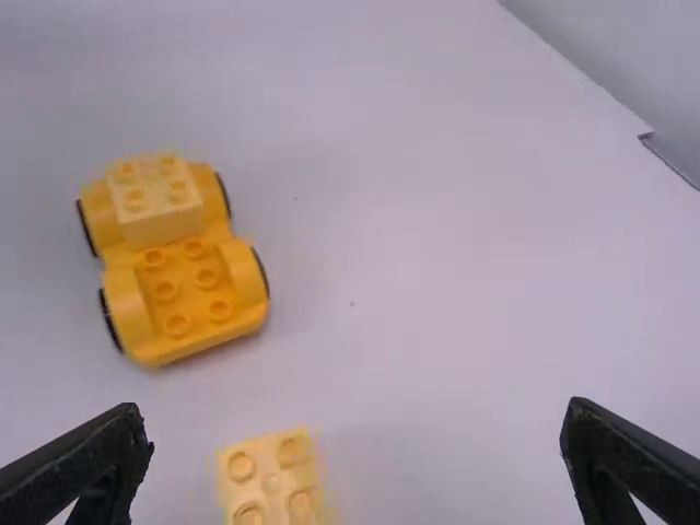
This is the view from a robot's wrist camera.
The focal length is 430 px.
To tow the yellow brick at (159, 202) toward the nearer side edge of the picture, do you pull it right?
No
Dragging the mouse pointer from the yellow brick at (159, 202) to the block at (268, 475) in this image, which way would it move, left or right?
Right
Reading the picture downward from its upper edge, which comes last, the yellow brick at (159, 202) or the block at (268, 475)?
The block
